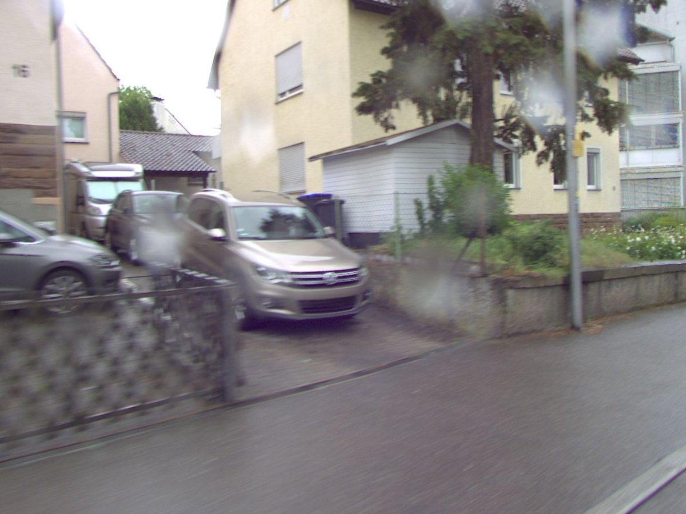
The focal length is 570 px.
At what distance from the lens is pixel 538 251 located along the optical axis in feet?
25.7

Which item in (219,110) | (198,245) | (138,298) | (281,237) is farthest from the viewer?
(219,110)

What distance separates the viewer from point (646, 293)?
9970mm

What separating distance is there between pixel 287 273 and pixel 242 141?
46.6ft

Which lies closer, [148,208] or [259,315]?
[259,315]

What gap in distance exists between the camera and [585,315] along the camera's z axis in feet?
28.1

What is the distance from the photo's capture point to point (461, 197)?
870cm

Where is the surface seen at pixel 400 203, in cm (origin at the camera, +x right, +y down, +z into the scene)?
(103, -93, 1022)

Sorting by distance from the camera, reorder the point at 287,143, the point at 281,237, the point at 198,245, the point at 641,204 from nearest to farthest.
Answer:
the point at 281,237 → the point at 198,245 → the point at 287,143 → the point at 641,204

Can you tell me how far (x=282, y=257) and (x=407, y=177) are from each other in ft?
13.5

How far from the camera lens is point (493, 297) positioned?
7.04m

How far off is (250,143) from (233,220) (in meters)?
12.4

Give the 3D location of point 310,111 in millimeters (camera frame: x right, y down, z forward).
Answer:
(-943, -4052, 16141)

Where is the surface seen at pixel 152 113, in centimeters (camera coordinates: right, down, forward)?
(-1721, -1248, 5003)

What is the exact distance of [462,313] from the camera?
7463mm

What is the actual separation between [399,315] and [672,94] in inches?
1135

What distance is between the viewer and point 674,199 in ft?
100.0

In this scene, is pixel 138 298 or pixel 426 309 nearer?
pixel 138 298

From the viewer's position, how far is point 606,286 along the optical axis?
900cm

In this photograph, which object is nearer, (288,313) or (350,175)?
(288,313)

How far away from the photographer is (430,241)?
898cm

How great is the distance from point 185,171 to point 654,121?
24.3 meters

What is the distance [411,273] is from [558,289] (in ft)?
6.57
